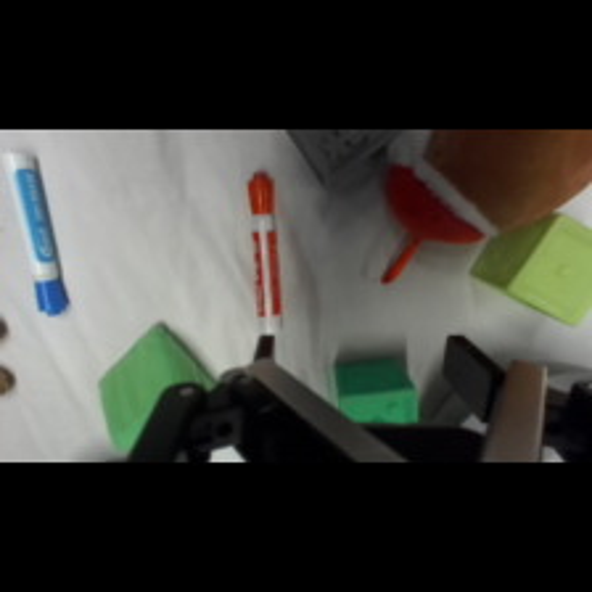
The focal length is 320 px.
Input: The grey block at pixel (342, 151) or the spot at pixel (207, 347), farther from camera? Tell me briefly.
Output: That would be the spot at pixel (207, 347).
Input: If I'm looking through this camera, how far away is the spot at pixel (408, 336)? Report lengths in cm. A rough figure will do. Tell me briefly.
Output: About 26 centimetres.
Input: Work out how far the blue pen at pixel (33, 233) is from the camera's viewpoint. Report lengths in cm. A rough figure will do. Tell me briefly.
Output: 24 centimetres or so.
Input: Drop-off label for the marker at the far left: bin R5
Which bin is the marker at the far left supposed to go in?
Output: Bin R5
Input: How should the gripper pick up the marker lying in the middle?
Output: Close the jaws gently across the middle of its barrel, from the two long sides.
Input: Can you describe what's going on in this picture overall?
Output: A gripper reaches in from the bottom edge over a white, cloth-like surface with assorted items scattered on it. There are two markers, several green blocks, a grey block, and a rounded brown object beside something red. A couple of small dark round things also peek in at the left edge.
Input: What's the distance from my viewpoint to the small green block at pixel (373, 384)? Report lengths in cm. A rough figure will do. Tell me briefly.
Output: Approximately 23 centimetres.
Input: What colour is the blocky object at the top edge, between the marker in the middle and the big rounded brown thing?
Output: Dark grey
